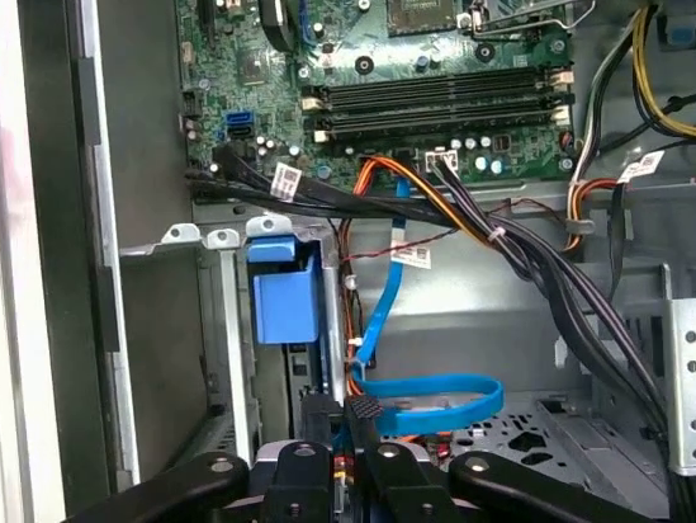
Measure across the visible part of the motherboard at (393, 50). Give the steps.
Physical size ≈ 24.5 cm
Endpoints: (181, 50), (569, 50)
Apparent size = 569 − 181 = 388 px
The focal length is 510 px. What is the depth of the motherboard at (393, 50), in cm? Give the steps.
Distance from the camera = focal length × physical size ÷ apparent size = 510 × 24.5 ÷ 388 = 32.2 cm
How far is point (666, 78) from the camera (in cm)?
31.0
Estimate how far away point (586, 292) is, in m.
0.235
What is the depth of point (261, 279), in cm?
18.8
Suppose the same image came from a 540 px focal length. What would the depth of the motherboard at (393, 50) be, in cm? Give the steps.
Distance from the camera = focal length × physical size ÷ apparent size = 540 × 24.5 ÷ 388 = 34.1 cm
